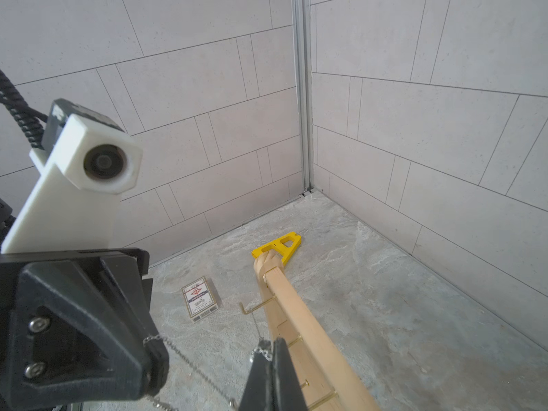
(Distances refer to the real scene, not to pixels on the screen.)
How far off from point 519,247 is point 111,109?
821 mm

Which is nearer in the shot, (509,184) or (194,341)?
(509,184)

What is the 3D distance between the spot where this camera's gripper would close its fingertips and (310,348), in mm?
82

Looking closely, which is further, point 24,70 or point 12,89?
point 24,70

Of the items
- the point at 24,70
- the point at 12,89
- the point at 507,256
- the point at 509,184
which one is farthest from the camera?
the point at 24,70

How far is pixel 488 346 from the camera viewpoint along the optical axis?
0.38 m

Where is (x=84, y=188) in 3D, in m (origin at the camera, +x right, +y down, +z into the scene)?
(-0.118, -0.010, 0.142)

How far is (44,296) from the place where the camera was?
0.367ft

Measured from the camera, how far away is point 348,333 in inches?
16.81

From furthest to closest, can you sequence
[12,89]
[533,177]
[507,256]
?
[507,256] > [533,177] > [12,89]

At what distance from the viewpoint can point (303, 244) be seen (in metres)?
0.62

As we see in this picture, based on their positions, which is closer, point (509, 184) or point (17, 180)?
point (509, 184)

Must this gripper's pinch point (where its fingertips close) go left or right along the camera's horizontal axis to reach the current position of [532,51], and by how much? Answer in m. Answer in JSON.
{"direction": "right", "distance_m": 0.320}

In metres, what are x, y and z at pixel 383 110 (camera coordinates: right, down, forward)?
(0.233, -0.188, 0.507)

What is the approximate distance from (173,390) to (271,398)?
0.45 meters

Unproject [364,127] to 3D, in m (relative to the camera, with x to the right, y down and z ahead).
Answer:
(0.216, -0.172, 0.566)

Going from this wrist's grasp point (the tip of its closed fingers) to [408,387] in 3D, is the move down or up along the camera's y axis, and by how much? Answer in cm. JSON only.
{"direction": "down", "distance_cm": 21.2}

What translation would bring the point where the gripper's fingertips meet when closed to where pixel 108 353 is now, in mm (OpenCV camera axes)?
(-73, 7, 7)

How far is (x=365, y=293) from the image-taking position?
48.5cm

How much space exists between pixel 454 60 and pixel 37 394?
0.56m

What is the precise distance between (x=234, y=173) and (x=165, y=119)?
232 millimetres

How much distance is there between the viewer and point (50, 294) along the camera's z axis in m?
0.11

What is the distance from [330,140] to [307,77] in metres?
0.18

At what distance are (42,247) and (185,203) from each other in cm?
56.2

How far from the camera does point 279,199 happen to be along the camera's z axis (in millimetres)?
847

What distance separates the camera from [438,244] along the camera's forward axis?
19.42 inches

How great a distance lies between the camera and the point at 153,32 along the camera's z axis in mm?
507
